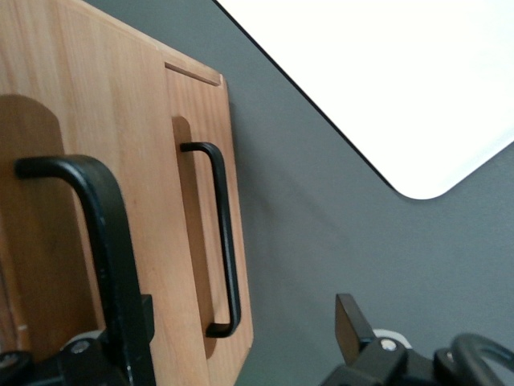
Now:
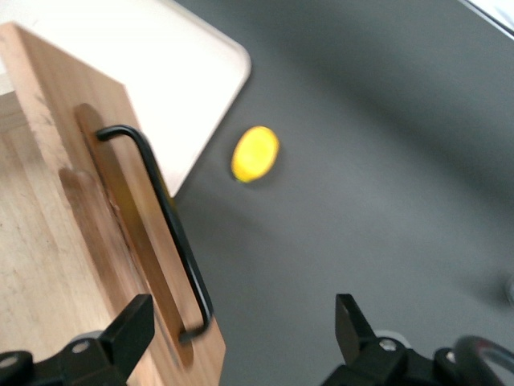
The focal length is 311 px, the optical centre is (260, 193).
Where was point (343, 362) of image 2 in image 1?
on the gripper
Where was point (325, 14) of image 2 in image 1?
out of view
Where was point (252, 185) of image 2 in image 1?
out of view
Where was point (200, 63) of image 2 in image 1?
out of view
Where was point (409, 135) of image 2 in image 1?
out of view
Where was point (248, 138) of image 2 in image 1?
out of view
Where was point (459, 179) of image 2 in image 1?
out of view
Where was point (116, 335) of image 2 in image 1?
on the gripper
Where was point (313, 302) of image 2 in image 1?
out of view
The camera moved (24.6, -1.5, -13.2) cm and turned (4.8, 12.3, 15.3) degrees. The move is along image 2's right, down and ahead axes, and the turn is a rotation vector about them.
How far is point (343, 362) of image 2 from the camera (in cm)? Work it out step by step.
Same point in image 1: it moves with the camera, so can't triangulate
Estimated depth ~ 52.0 cm
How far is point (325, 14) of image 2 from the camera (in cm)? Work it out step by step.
Same point in image 1: out of view, so can't triangulate
Estimated depth ~ 44.7 cm
